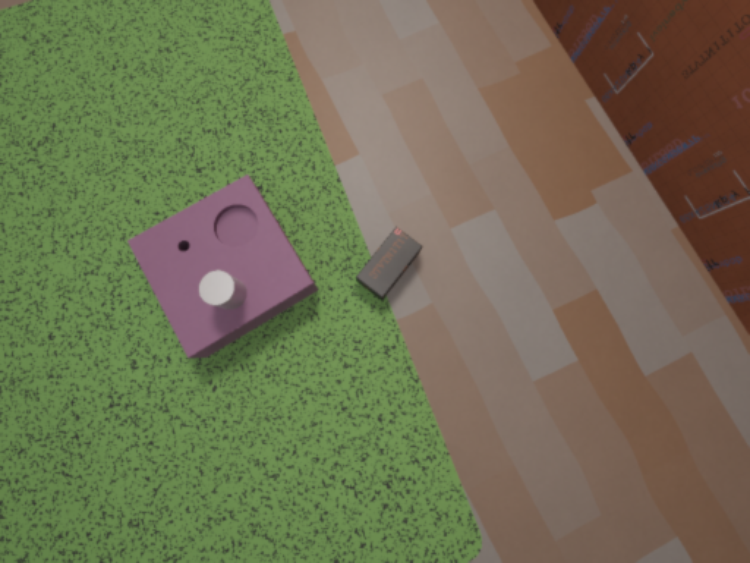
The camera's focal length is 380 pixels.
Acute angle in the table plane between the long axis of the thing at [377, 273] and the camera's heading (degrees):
36
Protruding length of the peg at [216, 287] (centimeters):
3
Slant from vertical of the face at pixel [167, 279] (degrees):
90
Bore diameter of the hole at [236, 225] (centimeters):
4
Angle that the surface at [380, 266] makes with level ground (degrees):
0
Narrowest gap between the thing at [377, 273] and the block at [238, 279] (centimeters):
3
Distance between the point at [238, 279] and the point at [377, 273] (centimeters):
11
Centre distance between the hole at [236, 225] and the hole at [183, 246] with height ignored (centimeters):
4
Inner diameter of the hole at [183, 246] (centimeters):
1
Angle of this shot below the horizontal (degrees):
79
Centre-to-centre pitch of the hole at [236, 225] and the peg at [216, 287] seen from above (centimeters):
5
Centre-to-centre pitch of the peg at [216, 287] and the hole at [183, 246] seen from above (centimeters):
5
